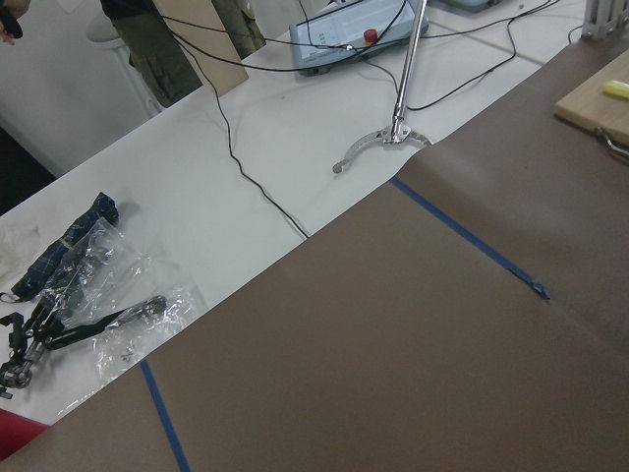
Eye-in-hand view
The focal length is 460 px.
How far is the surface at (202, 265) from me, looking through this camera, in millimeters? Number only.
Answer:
772
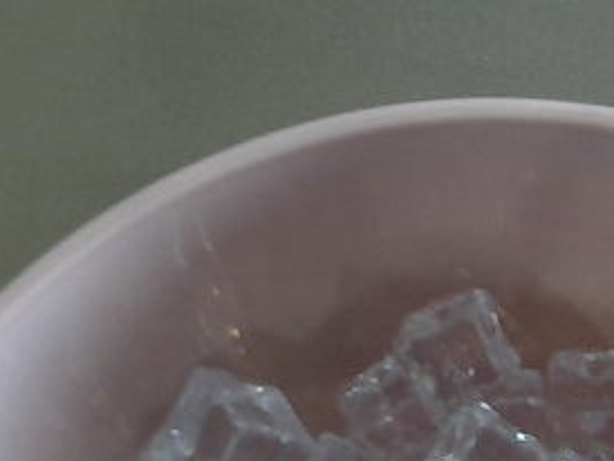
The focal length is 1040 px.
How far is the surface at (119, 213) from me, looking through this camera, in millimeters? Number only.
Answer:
152
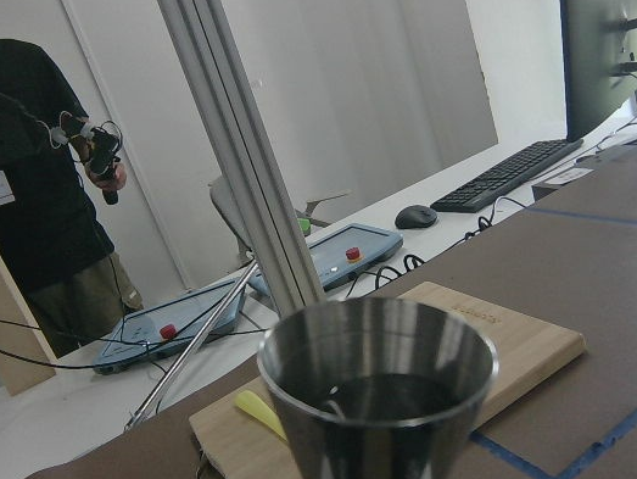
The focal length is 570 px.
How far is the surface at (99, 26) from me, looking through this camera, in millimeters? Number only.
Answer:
2307
